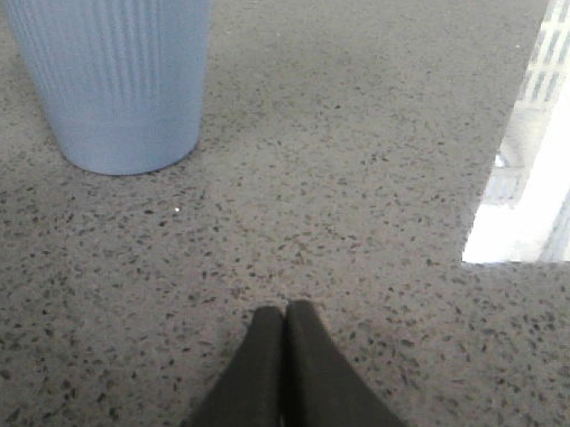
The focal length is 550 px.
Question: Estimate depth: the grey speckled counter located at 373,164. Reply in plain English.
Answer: The distance from the camera to the grey speckled counter located at 373,164 comes out to 22.7cm.

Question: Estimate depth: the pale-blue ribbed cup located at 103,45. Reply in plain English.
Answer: The distance from the camera to the pale-blue ribbed cup located at 103,45 comes out to 17.2cm.

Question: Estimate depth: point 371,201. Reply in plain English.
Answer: The distance from the camera to point 371,201 comes out to 20.7cm.

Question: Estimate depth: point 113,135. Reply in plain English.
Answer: The distance from the camera to point 113,135 comes out to 19.8cm.

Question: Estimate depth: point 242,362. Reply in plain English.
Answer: The distance from the camera to point 242,362 comes out to 9.0cm.

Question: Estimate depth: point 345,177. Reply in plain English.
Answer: The distance from the camera to point 345,177 comes out to 21.9cm.

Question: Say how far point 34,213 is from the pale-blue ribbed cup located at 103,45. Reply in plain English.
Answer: The actual distance between point 34,213 and the pale-blue ribbed cup located at 103,45 is close to 6.4cm.

